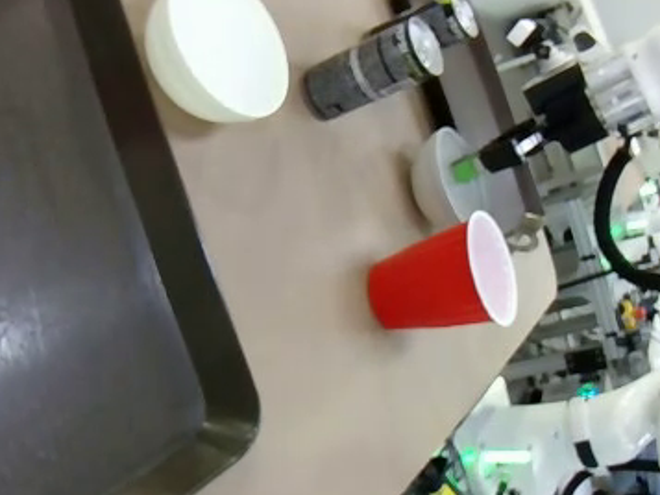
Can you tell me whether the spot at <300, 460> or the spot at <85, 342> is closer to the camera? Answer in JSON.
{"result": "spot at <85, 342>"}

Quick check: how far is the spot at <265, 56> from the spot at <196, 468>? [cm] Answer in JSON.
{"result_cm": 27.4}

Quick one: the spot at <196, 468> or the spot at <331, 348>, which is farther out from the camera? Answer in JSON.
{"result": "spot at <331, 348>"}

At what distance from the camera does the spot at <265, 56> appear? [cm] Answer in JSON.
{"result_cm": 45.0}

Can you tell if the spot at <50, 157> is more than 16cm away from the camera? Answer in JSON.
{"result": true}

